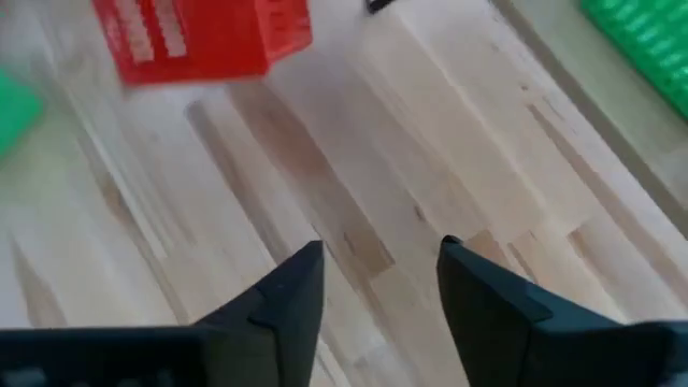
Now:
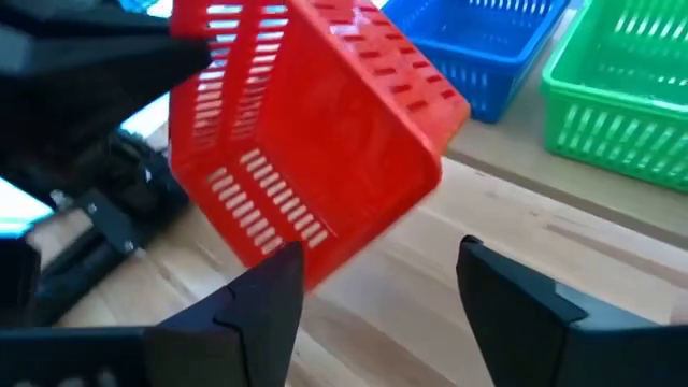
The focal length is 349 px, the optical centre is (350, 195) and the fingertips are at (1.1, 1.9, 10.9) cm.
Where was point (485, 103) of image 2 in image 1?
out of view
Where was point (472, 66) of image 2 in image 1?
out of view
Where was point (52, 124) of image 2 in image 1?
out of view
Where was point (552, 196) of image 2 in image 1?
[552, 73]
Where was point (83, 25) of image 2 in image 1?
out of view
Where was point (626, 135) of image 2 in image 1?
[678, 10]
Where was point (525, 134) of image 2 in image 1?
out of view
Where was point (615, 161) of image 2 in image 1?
[640, 46]
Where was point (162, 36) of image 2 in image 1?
out of view
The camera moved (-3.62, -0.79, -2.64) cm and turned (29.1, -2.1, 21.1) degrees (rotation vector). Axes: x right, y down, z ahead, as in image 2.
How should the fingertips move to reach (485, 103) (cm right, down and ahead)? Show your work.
Match in image 1: out of view, so can't triangulate
Depth by eye ≈ 25.1 cm
Right of the camera = (x − centre x) × depth / focal length = (485 − 350) × 25.1 / 349 = 9.7 cm
Down from the camera = (y − centre y) × depth / focal length = (103 − 195) × 25.1 / 349 = -6.6 cm
Offset = (right, down, depth) − fingertips = (9.7, -6.6, 25.1) − (1.1, 1.9, 10.9) = (8.6, -8.5, 14.2) cm
Between the fingers? no
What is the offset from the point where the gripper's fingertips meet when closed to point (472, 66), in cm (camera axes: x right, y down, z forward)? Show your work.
Match in image 1: out of view, so can't triangulate
Depth by eye ≈ 24.2 cm
Right of the camera = (x − centre x) × depth / focal length = (472 − 350) × 24.2 / 349 = 8.5 cm
Down from the camera = (y − centre y) × depth / focal length = (66 − 195) × 24.2 / 349 = -8.9 cm
Offset = (right, down, depth) − fingertips = (8.5, -8.9, 24.2) − (1.1, 1.9, 10.9) = (7.4, -10.8, 13.3) cm
Between the fingers? no
